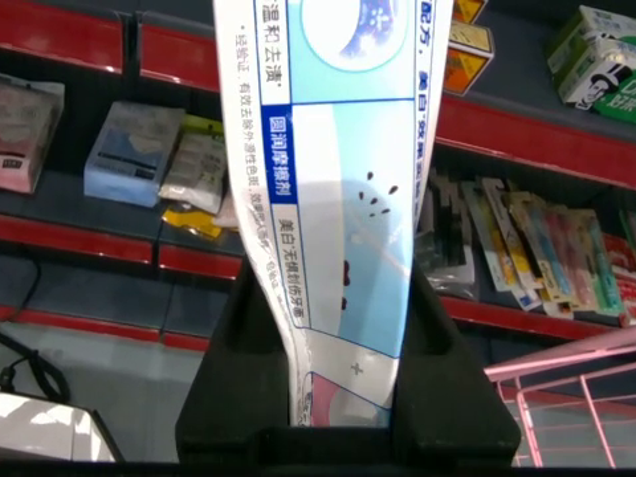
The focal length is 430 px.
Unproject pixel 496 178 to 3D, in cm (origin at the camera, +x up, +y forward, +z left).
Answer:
(12.3, 92.9, -36.0)

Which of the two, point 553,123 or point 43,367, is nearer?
point 553,123

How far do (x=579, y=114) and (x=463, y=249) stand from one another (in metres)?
0.408

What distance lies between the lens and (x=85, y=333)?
3.542ft

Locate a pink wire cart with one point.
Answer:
(606, 384)

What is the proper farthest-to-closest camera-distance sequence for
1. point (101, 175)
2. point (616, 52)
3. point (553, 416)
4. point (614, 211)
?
point (553, 416), point (614, 211), point (101, 175), point (616, 52)

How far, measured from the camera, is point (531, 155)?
43.9 centimetres

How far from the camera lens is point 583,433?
1.342 metres

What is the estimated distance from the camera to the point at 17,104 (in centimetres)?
71.4

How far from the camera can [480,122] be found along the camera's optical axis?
412 millimetres

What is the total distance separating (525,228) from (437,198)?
0.193 meters

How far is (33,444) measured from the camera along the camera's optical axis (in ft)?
2.549

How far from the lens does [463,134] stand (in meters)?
0.418

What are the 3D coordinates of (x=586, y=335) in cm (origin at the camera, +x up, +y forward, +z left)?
(-18.9, 88.7, -51.4)

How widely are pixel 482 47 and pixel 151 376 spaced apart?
105.1 centimetres

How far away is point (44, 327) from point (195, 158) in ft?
2.204

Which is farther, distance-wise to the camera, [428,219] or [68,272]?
[68,272]

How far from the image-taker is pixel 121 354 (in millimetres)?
1087
